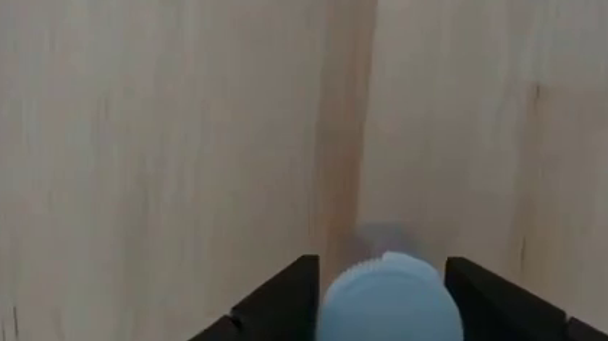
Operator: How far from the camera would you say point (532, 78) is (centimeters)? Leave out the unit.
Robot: 14.1
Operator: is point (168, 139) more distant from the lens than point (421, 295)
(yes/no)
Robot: yes
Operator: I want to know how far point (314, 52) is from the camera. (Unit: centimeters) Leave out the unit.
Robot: 14.9
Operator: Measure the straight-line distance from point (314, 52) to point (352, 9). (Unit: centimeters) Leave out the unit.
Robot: 1.7
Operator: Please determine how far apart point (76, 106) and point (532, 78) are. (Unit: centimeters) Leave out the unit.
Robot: 14.5
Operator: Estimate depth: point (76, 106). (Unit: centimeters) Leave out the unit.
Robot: 16.0
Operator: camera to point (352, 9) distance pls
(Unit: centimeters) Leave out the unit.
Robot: 14.7
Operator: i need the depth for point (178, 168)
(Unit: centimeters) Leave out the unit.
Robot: 15.7
